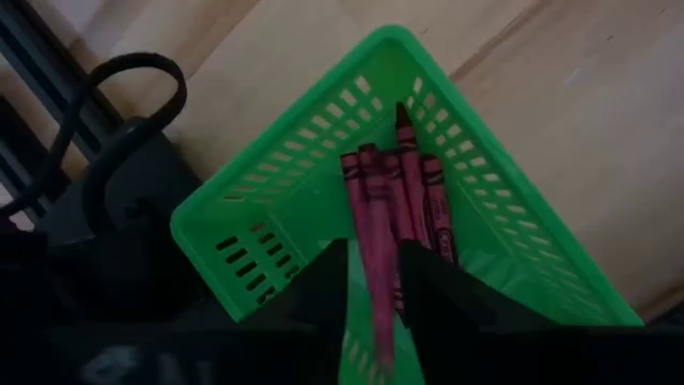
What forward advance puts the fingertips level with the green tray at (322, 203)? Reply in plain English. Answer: The gripper's remaining advance to be level with the green tray at (322, 203) is 6.9 centimeters.
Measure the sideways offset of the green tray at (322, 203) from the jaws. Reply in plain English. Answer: The left/right gap between the gripper fingers and the green tray at (322, 203) measures 2.2 centimeters to the left.
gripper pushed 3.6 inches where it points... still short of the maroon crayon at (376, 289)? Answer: No.
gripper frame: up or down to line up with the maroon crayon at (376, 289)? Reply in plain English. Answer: In the gripper's frame, the vertical direction toward the maroon crayon at (376, 289) is down.
